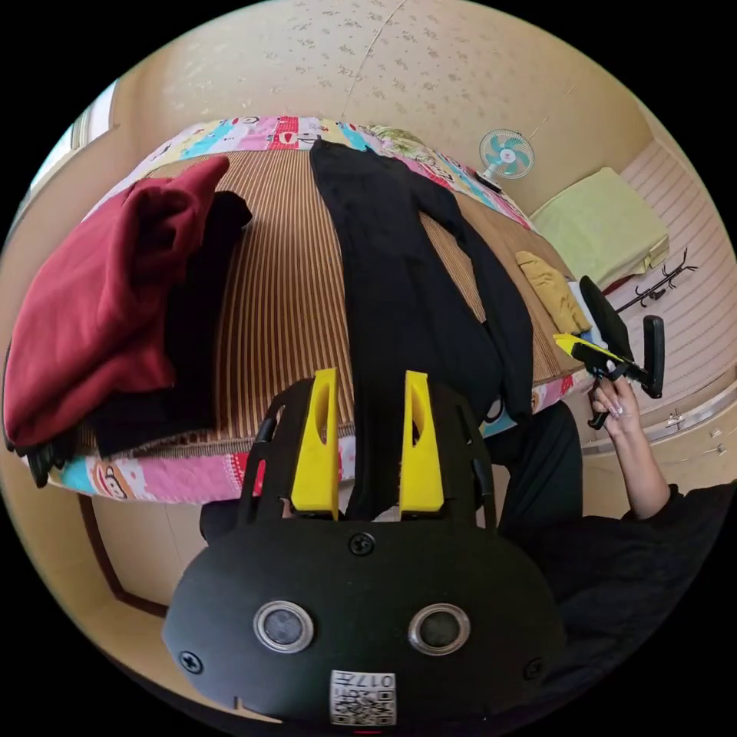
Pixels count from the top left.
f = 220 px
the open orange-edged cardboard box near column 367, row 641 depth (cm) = not in view
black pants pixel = column 399, row 292
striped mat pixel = column 284, row 292
